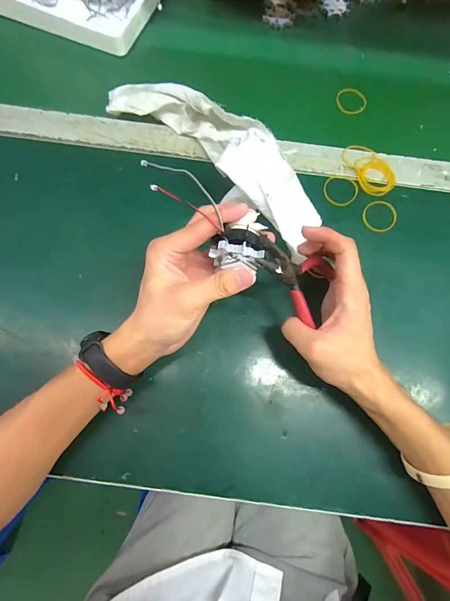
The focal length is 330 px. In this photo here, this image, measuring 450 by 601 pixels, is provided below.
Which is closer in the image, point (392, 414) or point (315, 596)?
point (392, 414)

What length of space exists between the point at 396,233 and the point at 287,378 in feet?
0.685

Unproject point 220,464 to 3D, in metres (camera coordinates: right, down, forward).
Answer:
(-0.004, 0.154, 0.311)

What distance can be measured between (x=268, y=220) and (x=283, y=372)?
155 mm

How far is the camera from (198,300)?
0.823 feet

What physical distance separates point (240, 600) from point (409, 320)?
36.9cm

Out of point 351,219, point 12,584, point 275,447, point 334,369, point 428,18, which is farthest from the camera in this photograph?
point 12,584

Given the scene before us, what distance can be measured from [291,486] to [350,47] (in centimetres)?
56.6

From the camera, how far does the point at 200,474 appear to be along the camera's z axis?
0.309 metres

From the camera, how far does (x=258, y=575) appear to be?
1.332 ft

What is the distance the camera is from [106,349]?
0.885 ft

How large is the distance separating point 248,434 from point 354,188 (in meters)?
0.297

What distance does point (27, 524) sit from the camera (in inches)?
31.27

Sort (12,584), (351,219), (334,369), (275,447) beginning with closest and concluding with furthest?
1. (334,369)
2. (275,447)
3. (351,219)
4. (12,584)

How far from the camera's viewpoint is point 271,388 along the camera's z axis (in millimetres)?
333

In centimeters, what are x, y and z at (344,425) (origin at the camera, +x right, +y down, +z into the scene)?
(11.6, 12.1, 32.2)

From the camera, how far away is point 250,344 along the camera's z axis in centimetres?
34.2

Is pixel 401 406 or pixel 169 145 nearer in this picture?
pixel 401 406

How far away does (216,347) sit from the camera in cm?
34.0

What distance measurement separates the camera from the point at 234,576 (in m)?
0.386

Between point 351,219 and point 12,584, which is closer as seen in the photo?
point 351,219

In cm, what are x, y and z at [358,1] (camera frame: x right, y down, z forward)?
(19.4, -43.3, 48.0)

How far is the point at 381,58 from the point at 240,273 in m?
0.435
